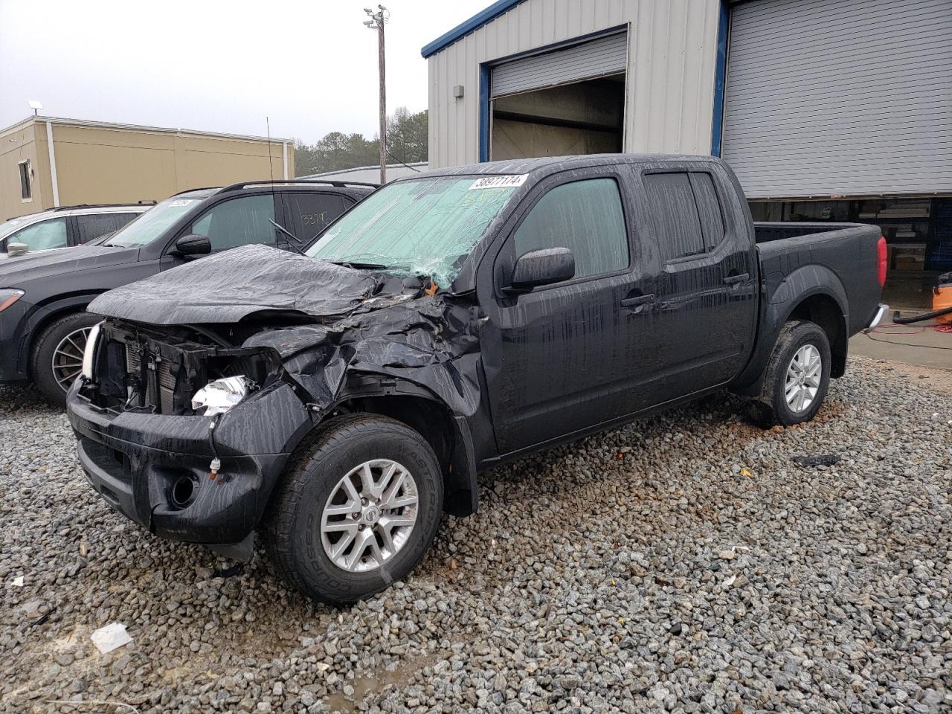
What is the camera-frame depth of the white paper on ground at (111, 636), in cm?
280.5
